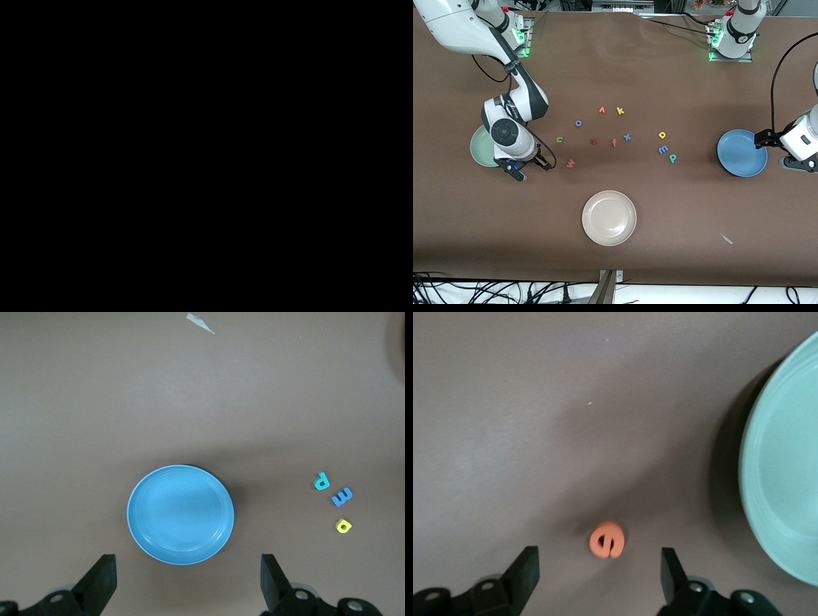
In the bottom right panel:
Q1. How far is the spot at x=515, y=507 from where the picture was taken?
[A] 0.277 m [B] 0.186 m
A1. B

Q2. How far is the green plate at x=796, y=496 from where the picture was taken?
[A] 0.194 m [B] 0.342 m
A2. A

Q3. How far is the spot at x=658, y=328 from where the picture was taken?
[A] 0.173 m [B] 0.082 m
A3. A

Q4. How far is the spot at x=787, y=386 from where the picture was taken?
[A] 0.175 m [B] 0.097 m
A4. A

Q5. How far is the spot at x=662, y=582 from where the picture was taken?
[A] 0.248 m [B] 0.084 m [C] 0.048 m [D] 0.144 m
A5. D

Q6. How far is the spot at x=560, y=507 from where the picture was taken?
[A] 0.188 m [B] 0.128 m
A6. A

